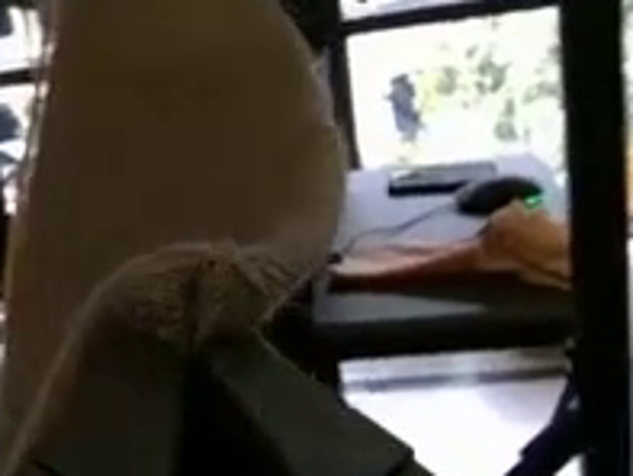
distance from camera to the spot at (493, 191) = 147 cm
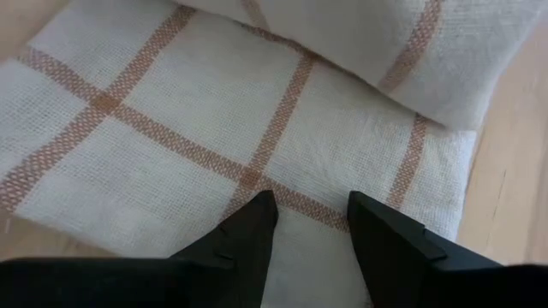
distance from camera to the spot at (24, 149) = 10 cm
